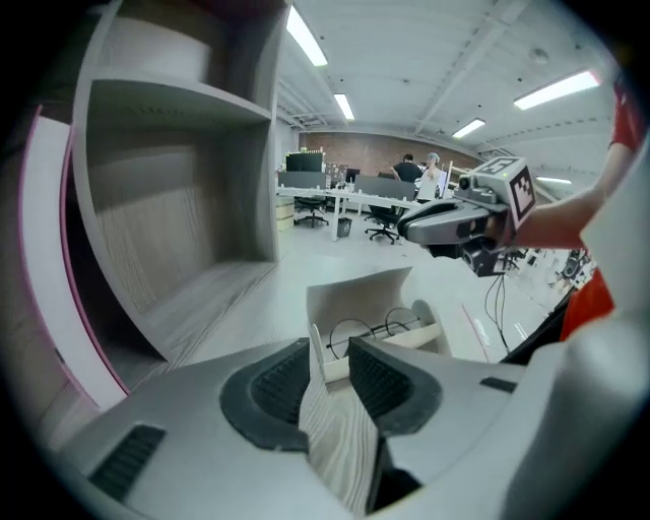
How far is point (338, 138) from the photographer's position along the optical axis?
3.499m

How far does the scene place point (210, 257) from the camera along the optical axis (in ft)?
0.953

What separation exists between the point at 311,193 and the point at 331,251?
0.927m

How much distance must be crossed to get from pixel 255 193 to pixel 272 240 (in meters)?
0.100

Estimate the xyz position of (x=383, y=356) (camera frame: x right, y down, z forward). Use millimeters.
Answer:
(32, 53, 73)

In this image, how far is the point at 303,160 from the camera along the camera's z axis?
207.2 centimetres

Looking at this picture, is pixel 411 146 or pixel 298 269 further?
pixel 411 146

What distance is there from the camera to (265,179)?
25.1 cm

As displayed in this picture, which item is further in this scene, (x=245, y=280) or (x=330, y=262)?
(x=330, y=262)

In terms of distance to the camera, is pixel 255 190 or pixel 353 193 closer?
pixel 255 190

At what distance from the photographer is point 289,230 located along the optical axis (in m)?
2.835

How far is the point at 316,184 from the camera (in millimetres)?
2148

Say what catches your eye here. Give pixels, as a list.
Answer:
- case [382,306]

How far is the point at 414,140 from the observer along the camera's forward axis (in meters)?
3.020

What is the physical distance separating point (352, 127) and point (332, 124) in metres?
0.564

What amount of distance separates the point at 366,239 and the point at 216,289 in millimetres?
2551

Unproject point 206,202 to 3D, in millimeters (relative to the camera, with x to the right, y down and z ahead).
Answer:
(-239, -118, 252)

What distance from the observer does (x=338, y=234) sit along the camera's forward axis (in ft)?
8.521
